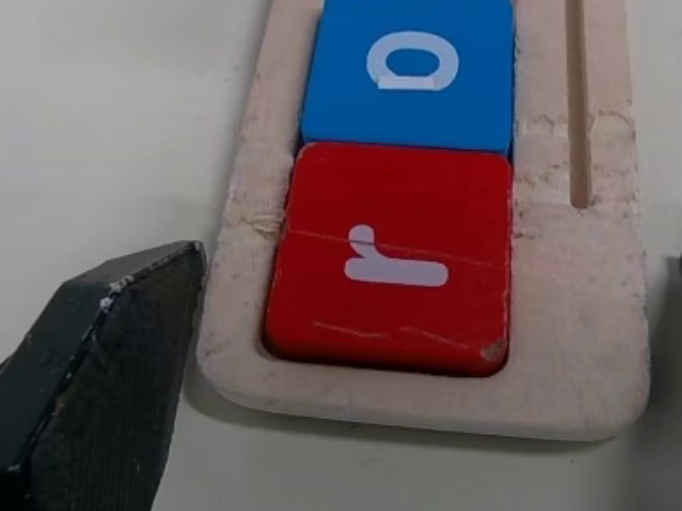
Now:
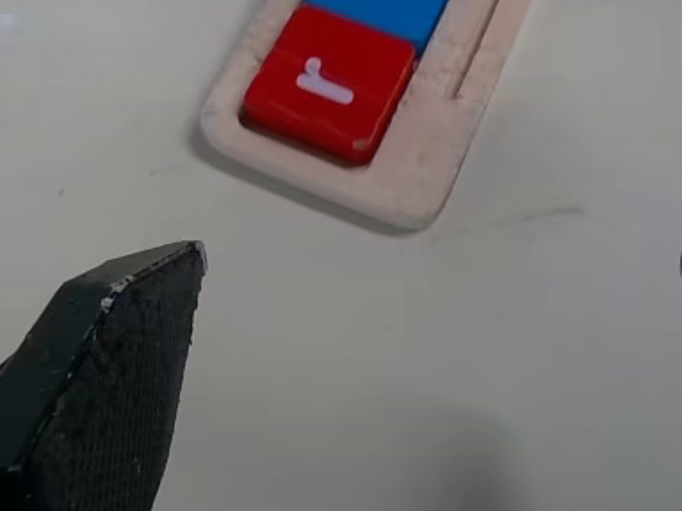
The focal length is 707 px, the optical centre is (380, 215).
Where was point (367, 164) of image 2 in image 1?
moved
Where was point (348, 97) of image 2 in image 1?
moved
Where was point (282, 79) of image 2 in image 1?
moved
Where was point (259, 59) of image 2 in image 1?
moved
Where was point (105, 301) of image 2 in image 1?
on the gripper
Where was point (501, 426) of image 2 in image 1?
out of view
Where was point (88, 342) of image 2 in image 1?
on the gripper
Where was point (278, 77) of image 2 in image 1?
moved
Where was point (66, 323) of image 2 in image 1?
on the gripper
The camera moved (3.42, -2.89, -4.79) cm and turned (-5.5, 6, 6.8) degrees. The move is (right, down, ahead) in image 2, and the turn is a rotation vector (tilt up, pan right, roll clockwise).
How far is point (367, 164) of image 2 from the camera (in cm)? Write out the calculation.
In image 1: it moved, so can't triangulate
Depth by eye ≈ 15.4 cm
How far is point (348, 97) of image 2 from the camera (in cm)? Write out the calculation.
In image 1: it moved, so can't triangulate
Depth by eye ≈ 15.2 cm
